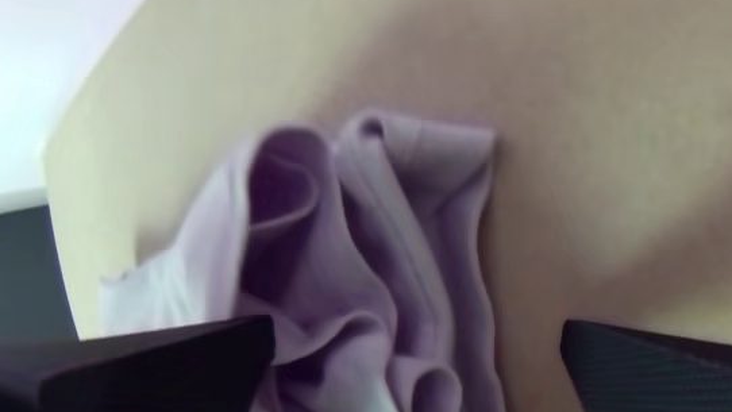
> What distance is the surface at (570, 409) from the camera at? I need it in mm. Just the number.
116
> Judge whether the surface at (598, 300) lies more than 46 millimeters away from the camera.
yes
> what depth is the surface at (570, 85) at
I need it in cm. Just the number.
10.4
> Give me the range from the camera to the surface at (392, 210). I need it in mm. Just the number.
107
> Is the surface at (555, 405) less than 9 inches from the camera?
yes
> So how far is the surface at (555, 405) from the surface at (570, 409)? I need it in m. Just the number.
0.005
